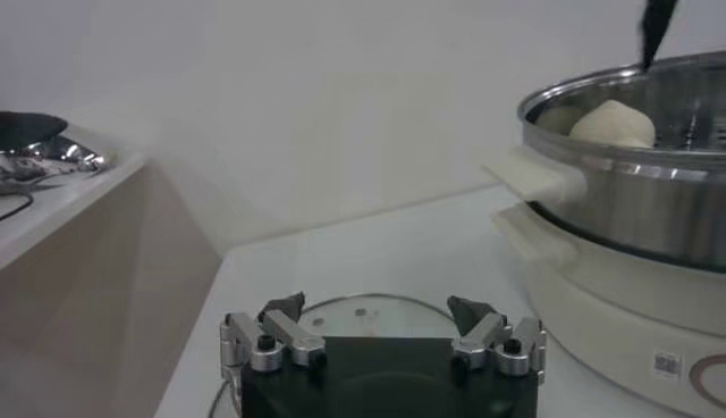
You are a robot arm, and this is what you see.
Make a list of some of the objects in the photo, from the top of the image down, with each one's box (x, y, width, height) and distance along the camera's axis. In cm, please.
- shiny metal object: [518, 52, 208, 219]; 22.0 cm
- white electric cooker: [486, 52, 240, 365]; 25.0 cm
- white steamed bun: [569, 100, 87, 48]; 36.2 cm
- shiny metal object: [0, 127, 111, 65]; 53.9 cm

